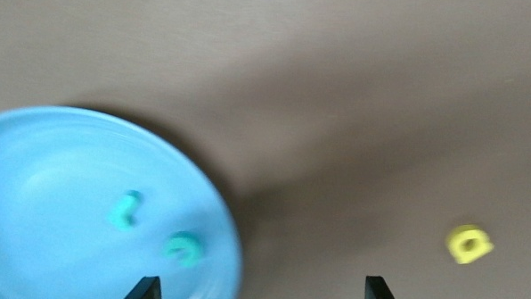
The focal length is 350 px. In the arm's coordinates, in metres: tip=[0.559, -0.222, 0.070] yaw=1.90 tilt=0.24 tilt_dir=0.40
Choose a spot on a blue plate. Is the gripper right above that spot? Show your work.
Blue plate: at (52, 176)
Spot straight below the gripper: (268, 206)
Offset right in the image: about -0.137 m
Offset up in the image: about 0.029 m
Image right, in the arm's axes = (cos(yaw), sin(yaw)) = (cos(1.90), sin(1.90)) = (-0.323, 0.946)
Image up, in the arm's axes = (-sin(yaw), cos(yaw)) = (-0.946, -0.323)
Move = offset right * image right + offset up * image up = -0.137 * (-0.323, 0.946) + 0.029 * (-0.946, -0.323) = (0.017, -0.139) m
New position = tip + move = (0.559, -0.222) + (0.017, -0.139) = (0.576, -0.361) m
Distance to move = sqrt(0.017^2 + (-0.139)^2) = 0.140 m
Lined up (within 0.02 m)? 0.140 >= 0.02, so no
